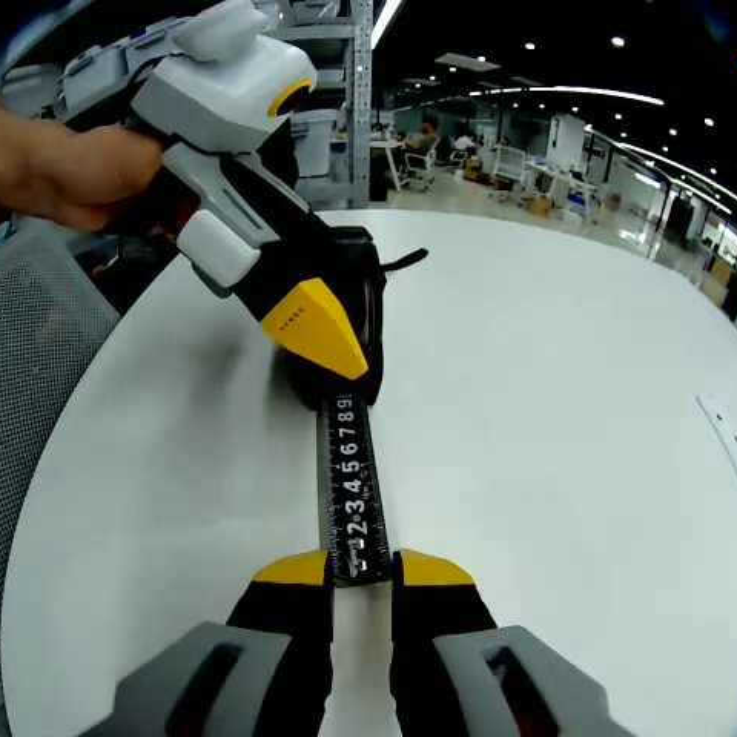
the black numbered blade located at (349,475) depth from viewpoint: 134 mm.
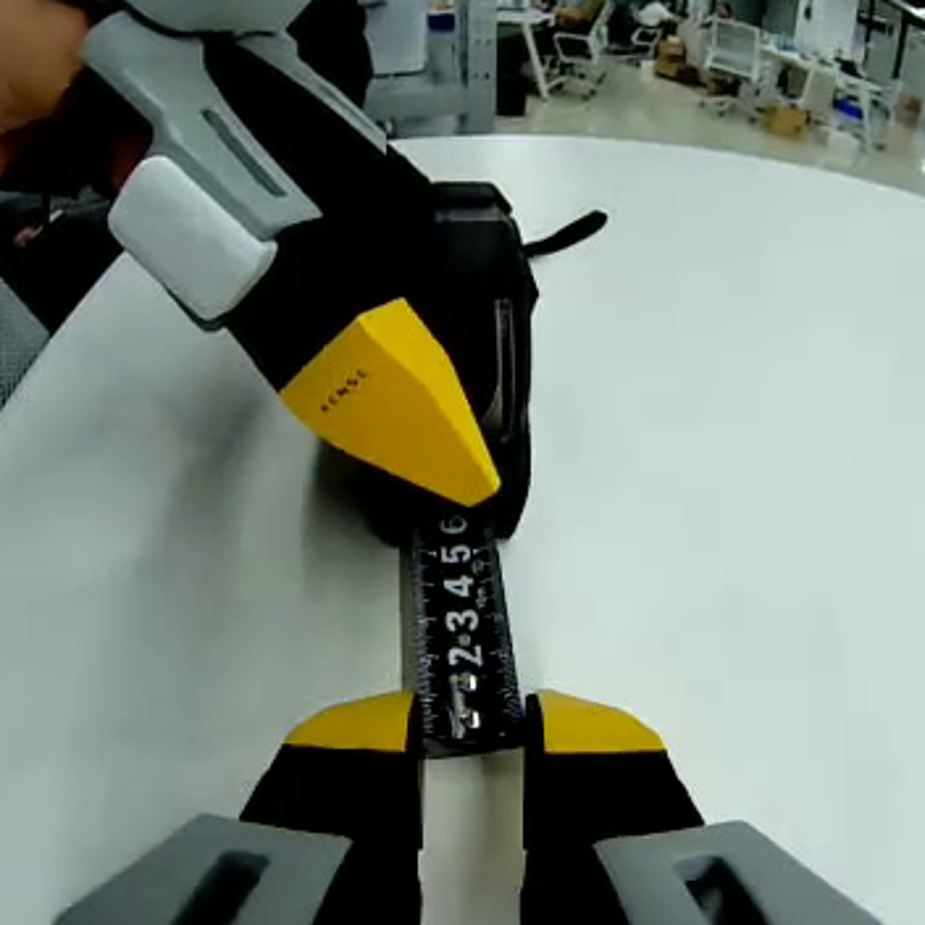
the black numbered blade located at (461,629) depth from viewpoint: 123 mm.
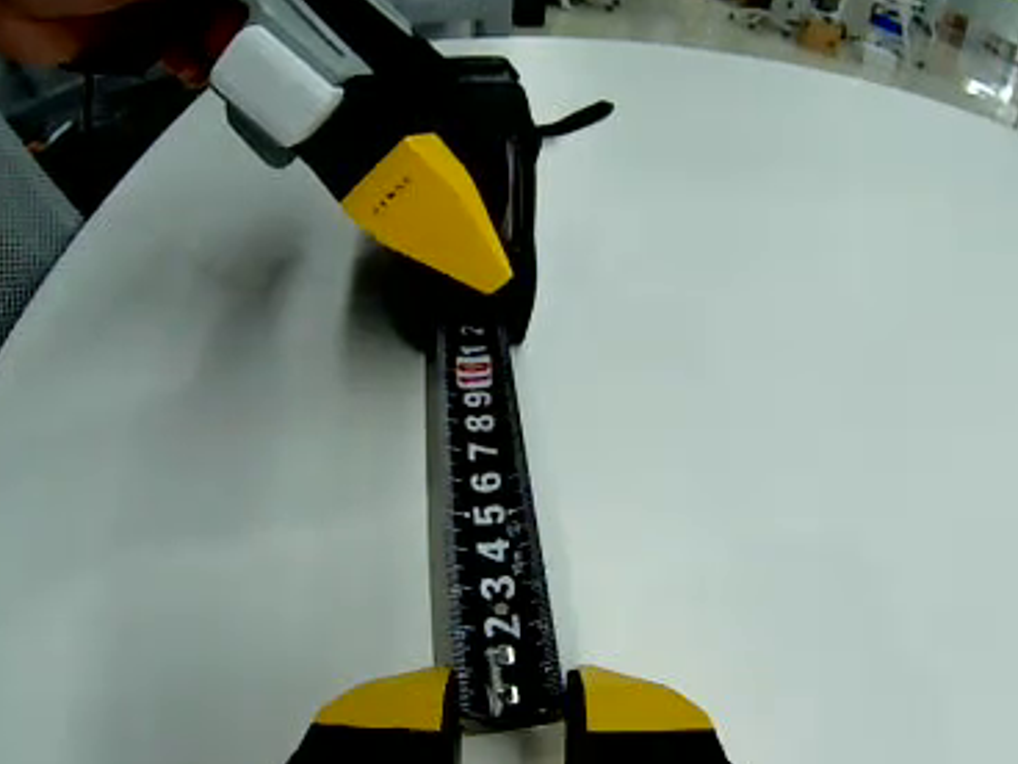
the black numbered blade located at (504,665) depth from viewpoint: 112 mm.
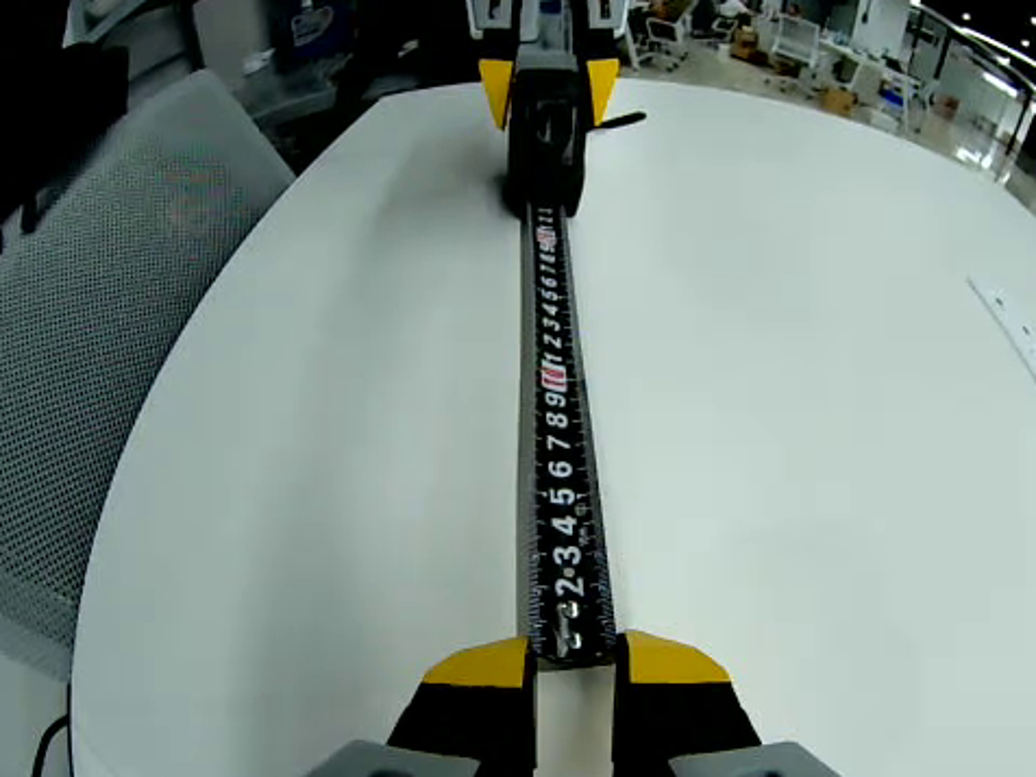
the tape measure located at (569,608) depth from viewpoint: 122 mm.
